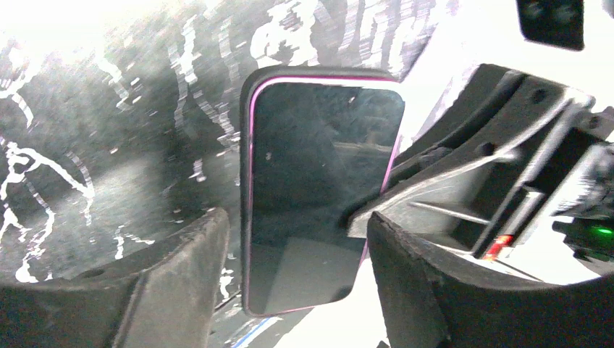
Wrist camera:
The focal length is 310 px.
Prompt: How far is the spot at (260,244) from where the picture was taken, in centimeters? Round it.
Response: 16 centimeters

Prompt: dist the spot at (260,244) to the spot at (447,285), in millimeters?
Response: 104 millimeters

